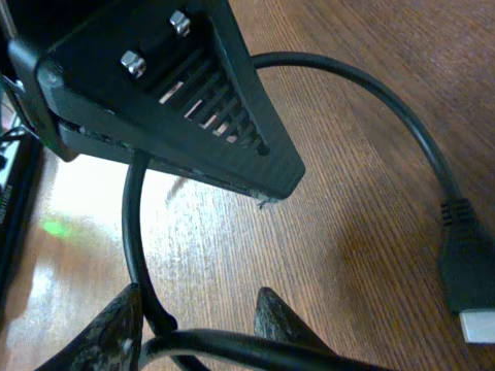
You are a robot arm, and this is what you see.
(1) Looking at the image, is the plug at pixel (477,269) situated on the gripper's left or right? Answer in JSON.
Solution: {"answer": "right"}
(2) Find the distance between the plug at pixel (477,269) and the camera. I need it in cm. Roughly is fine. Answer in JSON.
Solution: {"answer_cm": 12}
